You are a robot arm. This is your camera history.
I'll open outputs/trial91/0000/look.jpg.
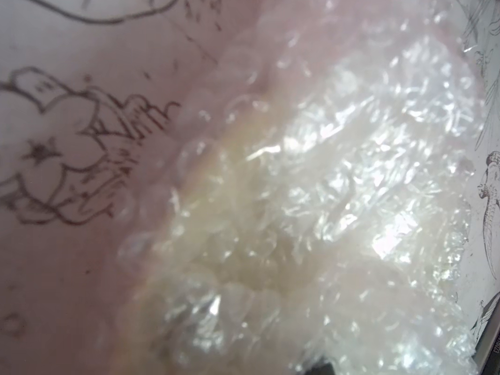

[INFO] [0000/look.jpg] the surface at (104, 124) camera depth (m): 0.071
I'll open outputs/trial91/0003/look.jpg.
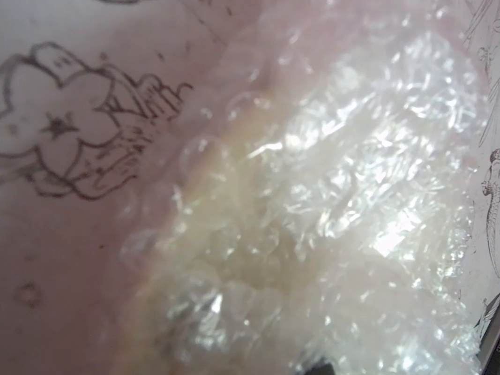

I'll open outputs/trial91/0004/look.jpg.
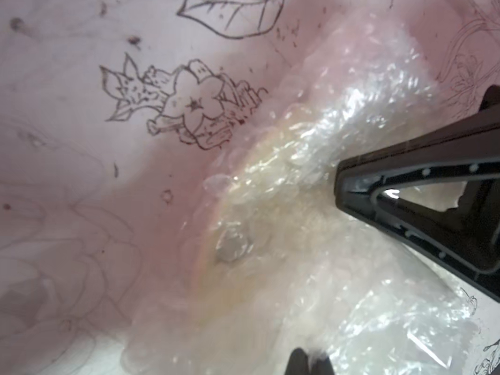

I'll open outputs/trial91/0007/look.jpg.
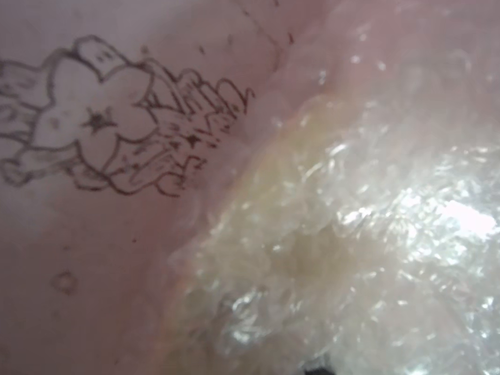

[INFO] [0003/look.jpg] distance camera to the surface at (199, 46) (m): 0.079
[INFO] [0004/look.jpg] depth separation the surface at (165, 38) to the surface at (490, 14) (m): 0.072
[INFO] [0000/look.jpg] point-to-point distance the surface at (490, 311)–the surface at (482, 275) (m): 0.067
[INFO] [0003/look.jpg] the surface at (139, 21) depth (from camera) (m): 0.072
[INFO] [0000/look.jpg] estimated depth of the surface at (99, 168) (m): 0.071
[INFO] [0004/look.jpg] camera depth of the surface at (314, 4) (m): 0.124
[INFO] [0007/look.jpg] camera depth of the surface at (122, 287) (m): 0.074
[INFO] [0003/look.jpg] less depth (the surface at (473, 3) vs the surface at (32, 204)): surface at (32, 204)
